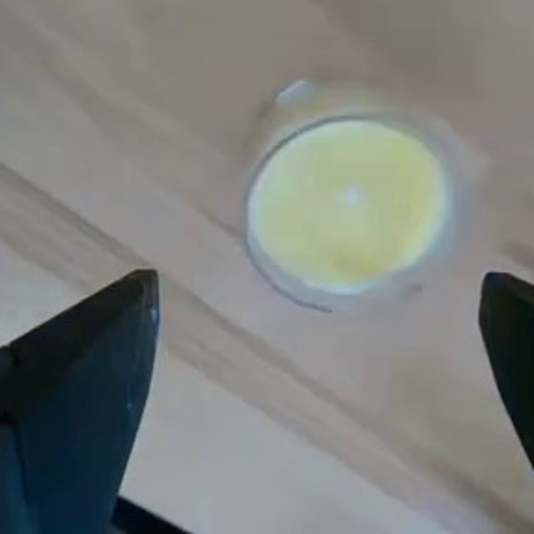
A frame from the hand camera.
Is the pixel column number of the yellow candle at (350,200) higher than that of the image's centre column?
yes

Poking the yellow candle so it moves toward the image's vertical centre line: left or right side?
right

